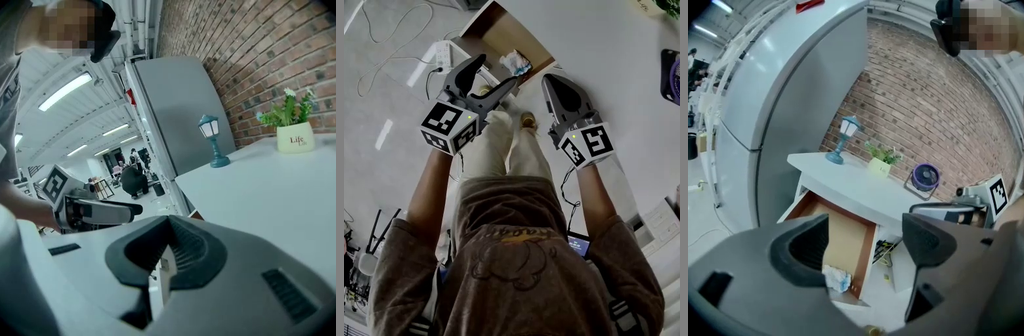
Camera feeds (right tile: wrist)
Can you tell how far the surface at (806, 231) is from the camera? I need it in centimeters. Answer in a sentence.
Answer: In camera coordinates, the surface at (806, 231) has a depth of 5.5 centimeters.
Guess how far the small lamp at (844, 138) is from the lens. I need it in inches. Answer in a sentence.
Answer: The estimated depth of the small lamp at (844, 138) from the camera is 14.2 inches.
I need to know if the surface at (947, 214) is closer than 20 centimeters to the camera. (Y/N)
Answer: Y
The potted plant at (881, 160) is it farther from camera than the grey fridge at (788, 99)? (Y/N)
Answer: Y
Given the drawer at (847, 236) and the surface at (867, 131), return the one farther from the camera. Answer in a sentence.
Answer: Measured from the camera, the farther of the drawer at (847, 236) and the surface at (867, 131) is the surface at (867, 131).
